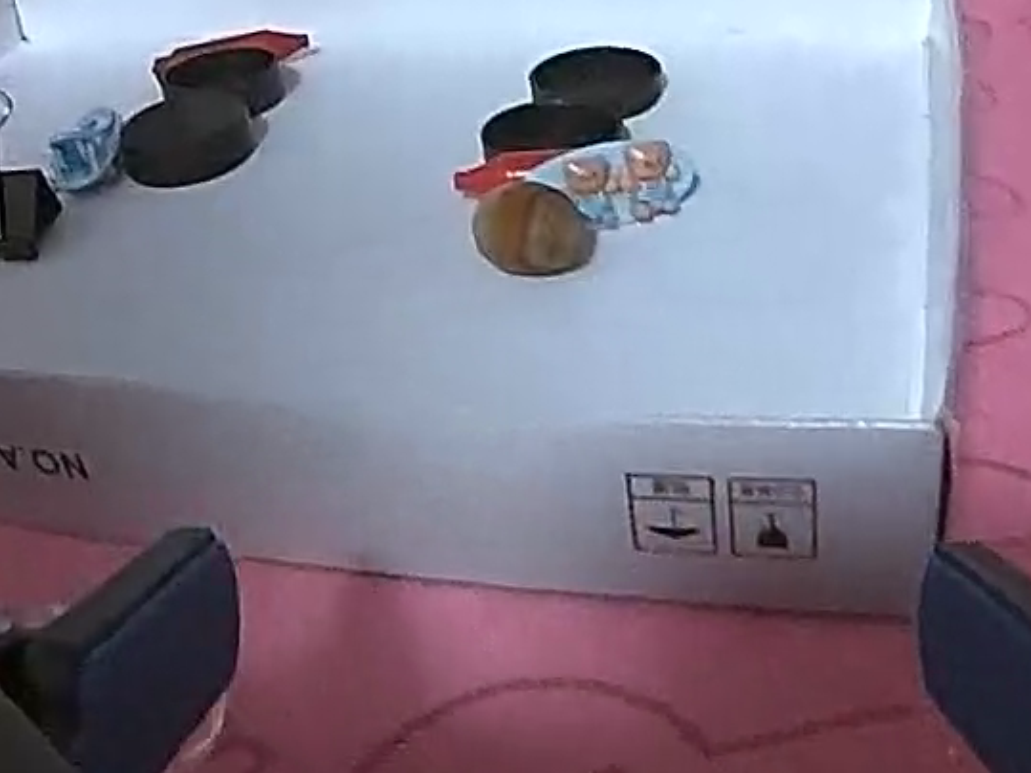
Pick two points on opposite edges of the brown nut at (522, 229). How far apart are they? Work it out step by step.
True span ≈ 2.5 cm
Edge pixels: (473, 229), (595, 229)
Span in pixels = 595 - 473 = 122 px
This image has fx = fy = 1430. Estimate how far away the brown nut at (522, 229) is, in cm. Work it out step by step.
Distance from the camera = focal length · true span / span in pixels = 1430 · 2.5 / 122 = 29.3 cm
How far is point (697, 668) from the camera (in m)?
0.20
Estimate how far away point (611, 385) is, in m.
0.26
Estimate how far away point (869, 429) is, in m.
0.18
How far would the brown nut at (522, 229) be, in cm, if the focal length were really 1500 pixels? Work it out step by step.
Distance from the camera = focal length · true span / span in pixels = 1500 · 2.5 / 122 = 30.7 cm
